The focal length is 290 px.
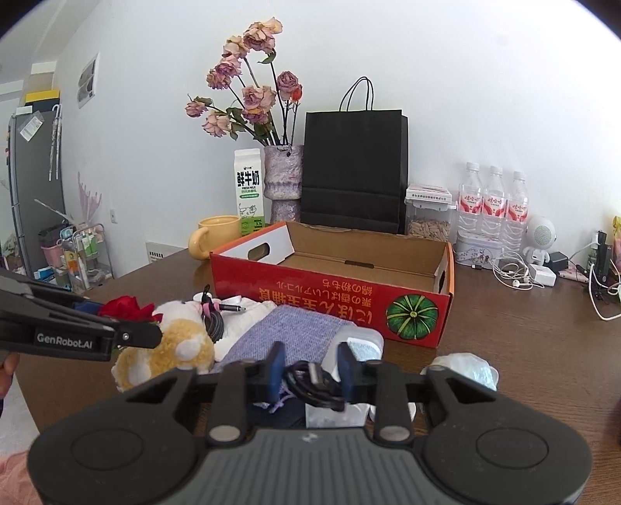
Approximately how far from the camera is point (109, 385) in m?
0.237

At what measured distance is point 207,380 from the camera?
0.286ft

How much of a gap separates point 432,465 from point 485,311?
41.9 cm

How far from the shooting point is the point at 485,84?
492mm

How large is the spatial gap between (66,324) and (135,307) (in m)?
0.086

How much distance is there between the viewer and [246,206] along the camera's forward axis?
0.733 metres

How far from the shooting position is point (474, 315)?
37.2cm

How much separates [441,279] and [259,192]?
20.36 inches

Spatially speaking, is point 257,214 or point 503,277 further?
point 257,214

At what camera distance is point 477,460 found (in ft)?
0.138

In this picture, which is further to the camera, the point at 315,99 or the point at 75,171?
the point at 75,171

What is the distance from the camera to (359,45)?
588 mm

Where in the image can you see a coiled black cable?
(311,383)

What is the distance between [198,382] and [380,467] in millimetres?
64

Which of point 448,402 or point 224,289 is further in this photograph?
point 224,289

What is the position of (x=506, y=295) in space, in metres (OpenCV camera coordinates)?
(0.346, 0.026, 0.428)

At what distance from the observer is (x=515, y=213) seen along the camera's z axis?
21.20 inches

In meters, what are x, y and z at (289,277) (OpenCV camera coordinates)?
(-0.027, -0.004, 0.351)
